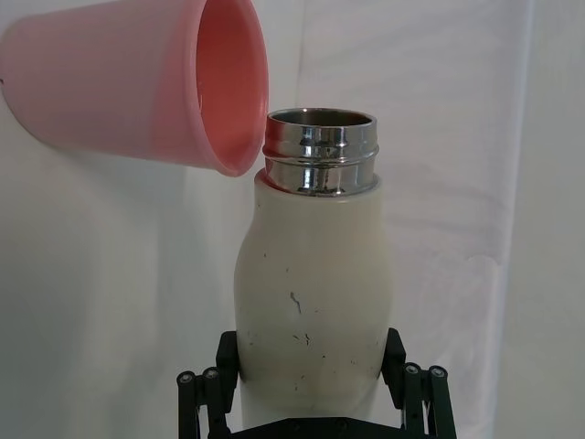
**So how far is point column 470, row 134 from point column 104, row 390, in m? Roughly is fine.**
About 0.46 m apart.

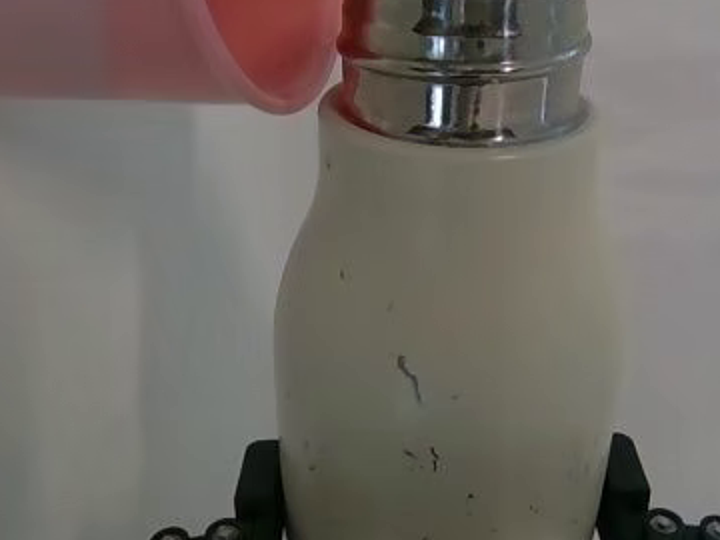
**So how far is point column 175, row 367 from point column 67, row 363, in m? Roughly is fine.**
About 0.05 m apart.

